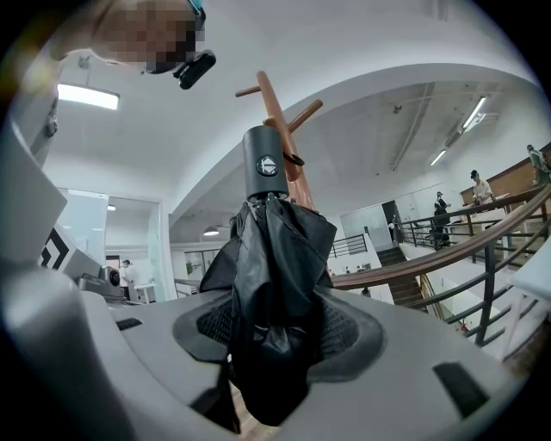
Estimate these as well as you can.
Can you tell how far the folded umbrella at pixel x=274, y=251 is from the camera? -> 8 centimeters.
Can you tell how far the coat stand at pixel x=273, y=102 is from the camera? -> 24 centimeters.
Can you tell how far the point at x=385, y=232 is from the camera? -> 487 centimeters.
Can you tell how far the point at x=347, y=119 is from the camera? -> 218 centimeters.
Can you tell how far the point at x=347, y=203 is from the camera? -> 534 centimeters.
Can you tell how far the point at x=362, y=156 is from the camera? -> 336 centimeters.
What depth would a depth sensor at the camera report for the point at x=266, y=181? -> 10 centimeters.
